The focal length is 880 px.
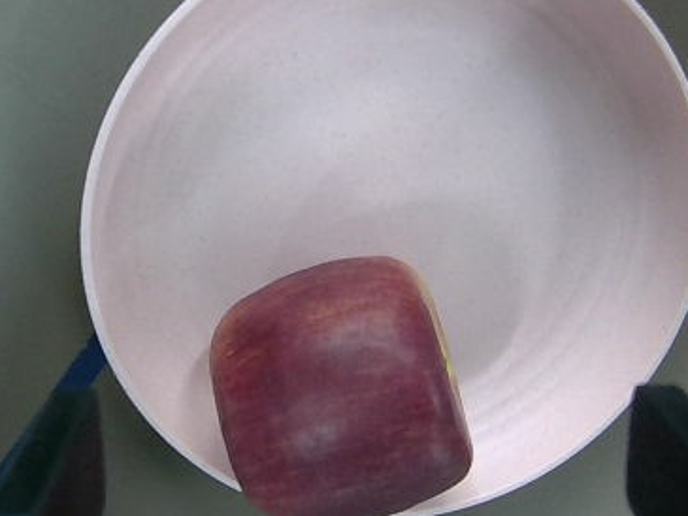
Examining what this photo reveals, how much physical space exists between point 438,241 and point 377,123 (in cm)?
3.9

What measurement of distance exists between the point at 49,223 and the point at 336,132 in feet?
0.27

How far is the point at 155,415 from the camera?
0.23 m

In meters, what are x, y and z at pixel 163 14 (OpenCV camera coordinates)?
(-0.046, -0.062, 0.220)

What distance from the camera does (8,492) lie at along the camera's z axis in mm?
114

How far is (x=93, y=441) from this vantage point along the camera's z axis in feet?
0.46

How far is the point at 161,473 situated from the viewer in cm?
27.1

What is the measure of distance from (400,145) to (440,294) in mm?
47

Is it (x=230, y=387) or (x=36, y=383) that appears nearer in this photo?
(x=230, y=387)

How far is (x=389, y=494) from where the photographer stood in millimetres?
226

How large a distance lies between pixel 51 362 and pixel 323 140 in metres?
0.10

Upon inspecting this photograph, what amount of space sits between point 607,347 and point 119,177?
15.0 centimetres

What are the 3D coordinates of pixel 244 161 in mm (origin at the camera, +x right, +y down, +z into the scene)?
(-27, -26, 234)

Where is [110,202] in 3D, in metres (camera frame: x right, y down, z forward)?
(-0.058, -0.014, 0.214)

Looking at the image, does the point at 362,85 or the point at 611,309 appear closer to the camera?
the point at 362,85

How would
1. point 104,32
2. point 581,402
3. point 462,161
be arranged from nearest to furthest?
point 104,32 → point 462,161 → point 581,402

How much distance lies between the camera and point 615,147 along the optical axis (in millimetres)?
244

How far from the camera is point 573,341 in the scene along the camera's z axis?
26.6 centimetres

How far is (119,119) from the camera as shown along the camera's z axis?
20.6cm

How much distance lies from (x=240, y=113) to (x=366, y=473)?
3.82 inches

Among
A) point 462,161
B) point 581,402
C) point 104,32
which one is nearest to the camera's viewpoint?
point 104,32

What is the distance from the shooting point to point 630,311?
26.3 cm

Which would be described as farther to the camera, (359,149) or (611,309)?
(611,309)
